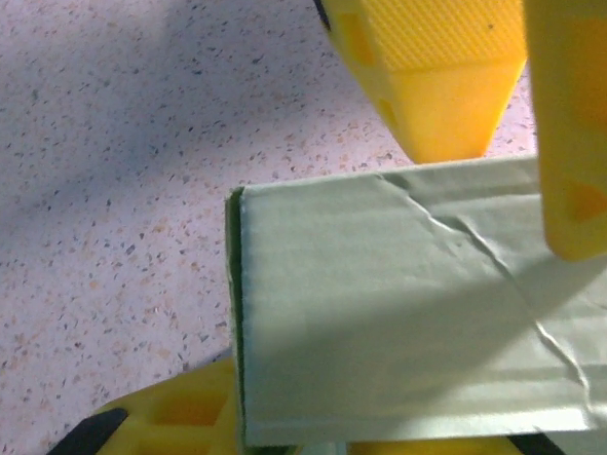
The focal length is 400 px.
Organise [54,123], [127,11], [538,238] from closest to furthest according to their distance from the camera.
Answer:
[538,238] → [54,123] → [127,11]

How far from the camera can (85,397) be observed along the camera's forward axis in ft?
0.523

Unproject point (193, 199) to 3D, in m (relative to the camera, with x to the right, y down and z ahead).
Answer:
(-0.050, -0.013, 0.182)

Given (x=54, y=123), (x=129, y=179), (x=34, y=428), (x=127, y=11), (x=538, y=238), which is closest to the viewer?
(x=538, y=238)

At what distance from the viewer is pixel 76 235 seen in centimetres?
18.6

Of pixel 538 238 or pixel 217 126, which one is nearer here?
pixel 538 238

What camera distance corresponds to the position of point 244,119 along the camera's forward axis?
19.3 centimetres

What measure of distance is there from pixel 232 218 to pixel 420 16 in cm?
4.4

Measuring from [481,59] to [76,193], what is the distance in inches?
7.48

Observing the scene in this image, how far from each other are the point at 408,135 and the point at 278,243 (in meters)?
0.033

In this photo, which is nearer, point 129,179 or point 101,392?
point 101,392

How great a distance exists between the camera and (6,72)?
0.233 metres

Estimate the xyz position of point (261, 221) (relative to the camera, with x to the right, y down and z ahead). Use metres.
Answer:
(-0.007, -0.001, 0.062)

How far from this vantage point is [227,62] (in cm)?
20.7

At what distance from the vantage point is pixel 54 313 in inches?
6.86

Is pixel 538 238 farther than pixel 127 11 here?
No

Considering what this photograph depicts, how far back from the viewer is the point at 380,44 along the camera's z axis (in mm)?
64

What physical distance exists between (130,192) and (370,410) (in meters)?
0.168

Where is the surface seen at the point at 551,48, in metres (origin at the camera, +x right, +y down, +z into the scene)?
(0.022, -0.016, 0.034)

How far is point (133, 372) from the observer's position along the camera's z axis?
6.29 inches

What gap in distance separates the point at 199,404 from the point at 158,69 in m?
0.194

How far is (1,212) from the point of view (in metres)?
0.198

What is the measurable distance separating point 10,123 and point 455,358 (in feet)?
0.843
